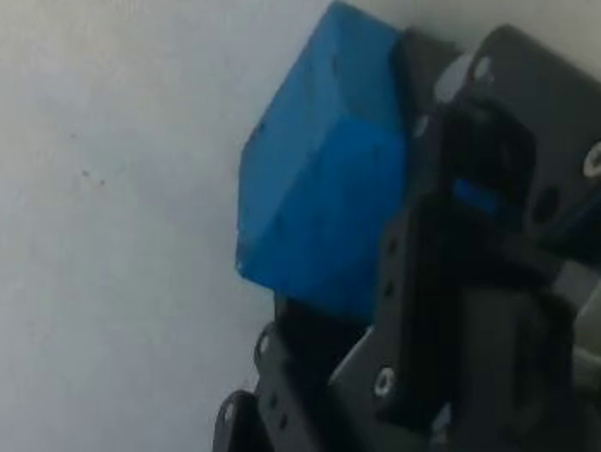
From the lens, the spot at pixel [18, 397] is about 33.7 cm away.
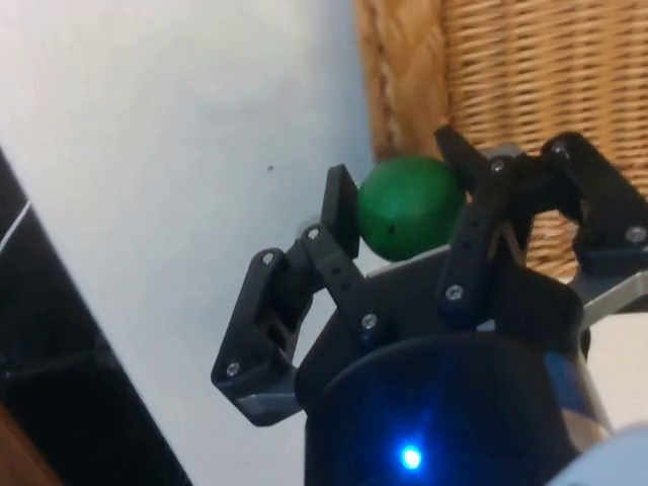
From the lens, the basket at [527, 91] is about 29.6 cm away.
